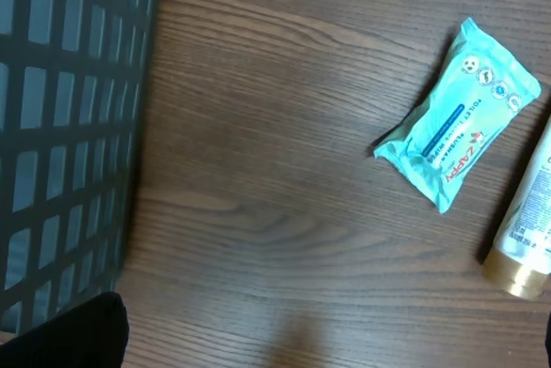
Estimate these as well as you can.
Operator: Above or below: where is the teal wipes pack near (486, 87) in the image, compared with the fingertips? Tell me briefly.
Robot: The teal wipes pack near (486, 87) appears above the fingertips in the image.
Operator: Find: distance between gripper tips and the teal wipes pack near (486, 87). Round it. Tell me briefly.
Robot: About 26 cm from the teal wipes pack.
